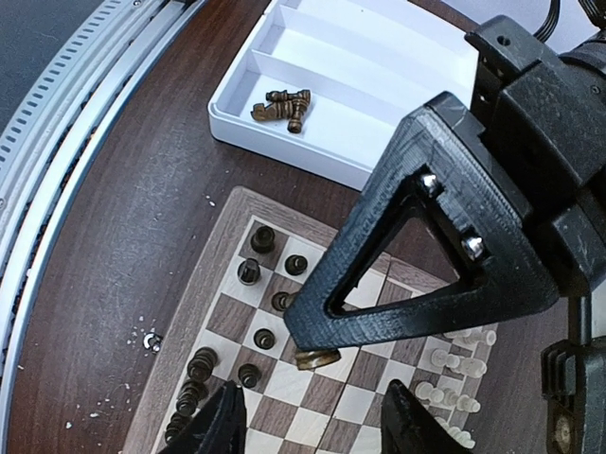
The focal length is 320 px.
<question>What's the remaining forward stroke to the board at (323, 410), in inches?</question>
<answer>3.3 in.</answer>
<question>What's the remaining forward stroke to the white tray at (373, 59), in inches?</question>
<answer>12.7 in.</answer>
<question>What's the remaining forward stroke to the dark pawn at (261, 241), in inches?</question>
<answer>5.3 in.</answer>
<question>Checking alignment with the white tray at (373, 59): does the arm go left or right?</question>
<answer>Right.</answer>
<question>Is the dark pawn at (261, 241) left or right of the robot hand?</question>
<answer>Left.</answer>
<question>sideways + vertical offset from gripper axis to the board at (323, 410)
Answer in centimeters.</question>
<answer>1.0 cm right / 13.8 cm down.</answer>
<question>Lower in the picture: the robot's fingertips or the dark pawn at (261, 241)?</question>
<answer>The robot's fingertips.</answer>
